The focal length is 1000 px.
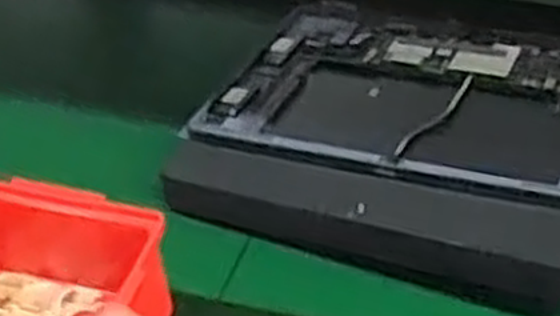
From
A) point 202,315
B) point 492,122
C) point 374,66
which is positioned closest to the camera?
point 202,315

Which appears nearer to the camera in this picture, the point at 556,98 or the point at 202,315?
the point at 202,315

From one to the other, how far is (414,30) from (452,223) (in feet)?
0.667

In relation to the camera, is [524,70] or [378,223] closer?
[378,223]

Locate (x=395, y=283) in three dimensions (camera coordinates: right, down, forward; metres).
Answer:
(0.061, 0.067, 0.530)

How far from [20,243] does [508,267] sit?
0.854 feet

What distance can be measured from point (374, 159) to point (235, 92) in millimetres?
121

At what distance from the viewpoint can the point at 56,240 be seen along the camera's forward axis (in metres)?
0.539

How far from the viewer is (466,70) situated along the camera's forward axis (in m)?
0.623

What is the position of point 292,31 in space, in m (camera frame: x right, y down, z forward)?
(0.009, -0.087, 0.685)

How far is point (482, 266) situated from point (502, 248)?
0.55 inches

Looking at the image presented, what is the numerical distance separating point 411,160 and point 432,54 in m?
0.117

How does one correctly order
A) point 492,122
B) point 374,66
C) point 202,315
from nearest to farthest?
point 202,315 → point 492,122 → point 374,66

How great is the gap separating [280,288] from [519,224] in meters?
0.131

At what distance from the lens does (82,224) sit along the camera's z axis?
1.778ft

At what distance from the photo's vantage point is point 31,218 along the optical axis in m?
0.541

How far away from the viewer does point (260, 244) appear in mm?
557

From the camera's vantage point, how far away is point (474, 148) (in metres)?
0.556

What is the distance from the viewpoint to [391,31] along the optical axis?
0.674 m

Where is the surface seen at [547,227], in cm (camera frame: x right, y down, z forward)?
(13.2, 3.5, 48.8)

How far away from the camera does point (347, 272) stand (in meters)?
0.539

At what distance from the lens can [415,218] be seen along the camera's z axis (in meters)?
0.515
